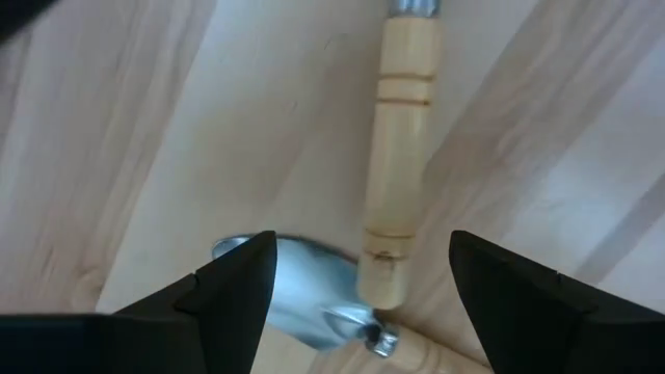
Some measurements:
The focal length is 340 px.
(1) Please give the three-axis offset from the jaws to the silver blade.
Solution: Left by 1.8 cm, then down by 5.2 cm, then forward by 3.2 cm.
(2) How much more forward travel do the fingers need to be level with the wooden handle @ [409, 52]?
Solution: 3.0 cm.
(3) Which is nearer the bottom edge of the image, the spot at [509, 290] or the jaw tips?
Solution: The spot at [509, 290].
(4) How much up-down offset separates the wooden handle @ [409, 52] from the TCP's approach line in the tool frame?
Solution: Up by 6.1 cm.
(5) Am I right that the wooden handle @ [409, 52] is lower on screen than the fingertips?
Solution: No.
